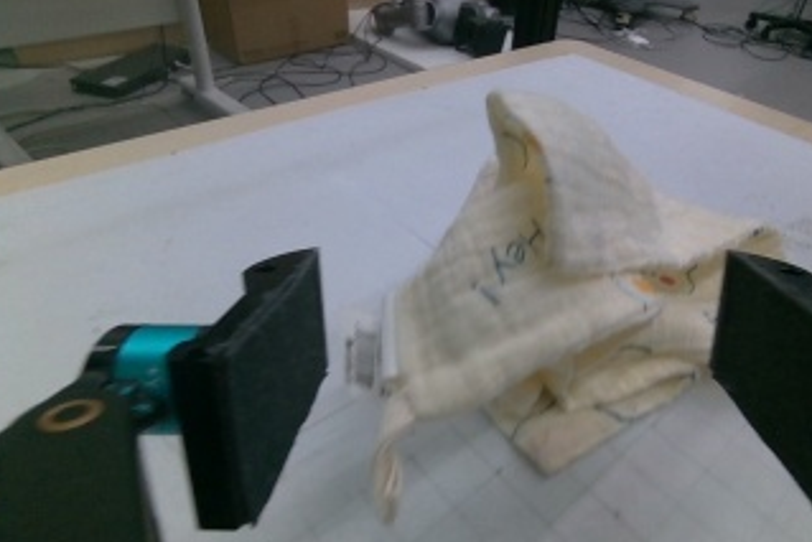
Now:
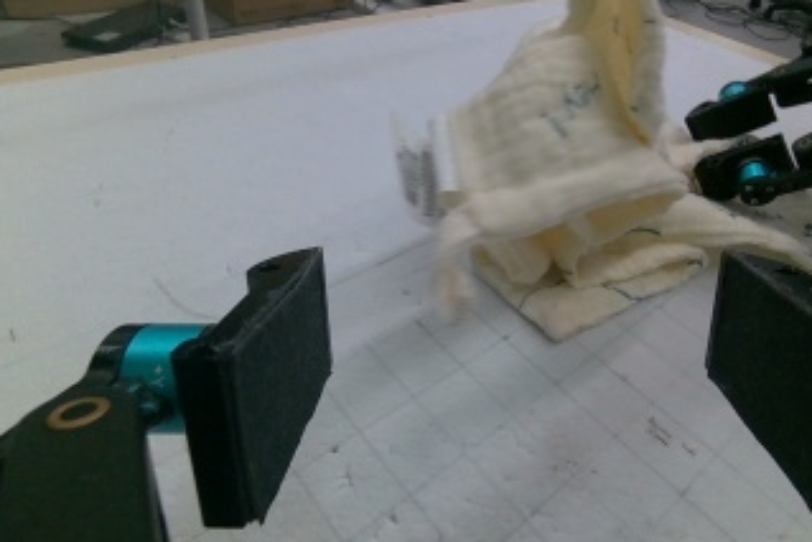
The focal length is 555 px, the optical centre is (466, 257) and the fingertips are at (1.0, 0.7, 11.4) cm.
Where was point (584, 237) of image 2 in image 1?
[565, 370]
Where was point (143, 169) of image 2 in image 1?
[138, 291]
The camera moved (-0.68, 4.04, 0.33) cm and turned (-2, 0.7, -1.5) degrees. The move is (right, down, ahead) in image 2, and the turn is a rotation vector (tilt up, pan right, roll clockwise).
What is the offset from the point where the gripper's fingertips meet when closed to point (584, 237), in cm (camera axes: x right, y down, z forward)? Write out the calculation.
Same point in image 1: (565, 370)
Lens distortion: small
Without the rotation = (565, 370) rotated by (2, -0.7, 1.5) degrees = (555, 352)
Disparity in y = 352 − 237 = 115 px
Pixels from centre = 352 − 257 = 95 px
Depth = (focal length × move down − pixels from centre × move ahead) ÷ disparity = (555 × 4.04 − 95 × 0.33) ÷ 115 = (2242.2 − 31.35) ÷ 115 = 2210.85 ÷ 115 = 19.2 cm
Right of the camera = (x − centre x) × depth ÷ focal length = (584 − 466) × 19.2 ÷ 555 = 4.1 cm
Down from the camera = (y − centre y) × depth ÷ focal length = (237 − 257) × 19.2 ÷ 555 = -0.7 cm
From the fingertips = (right, down, depth) − fingertips = (4.1, -0.7, 19.2) − (1.0, 0.7, 11.4) = (3.1, -1.4, 7.8) cm
Is that point where the fingertips would close? no
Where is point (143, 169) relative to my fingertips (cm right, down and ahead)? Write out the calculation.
Same point in image 1: (138, 291)
Lens distortion: small
Without the rotation = (138, 291) rotated by (2, -0.7, 1.5) degrees = (129, 263)
Disparity in y = 263 − 169 = 94 px
Pixels from centre = 263 − 257 = 6 px
Depth = (focal length × move down − pixels from centre × move ahead) ÷ disparity = (555 × 4.04 − 6 × 0.33) ÷ 94 = (2242.2 − 1.98) ÷ 94 = 2240.22 ÷ 94 = 23.8 cm
Right of the camera ≈ -14.0 cm
Down from the camera ≈ -3.8 cm
From the fingertips = (right, down, depth) − fingertips = (-14.0, -3.8, 23.8) − (1.0, 0.7, 11.4) = (-15.0, -4.5, 12.4) cm
Is that point where the fingertips would close? no
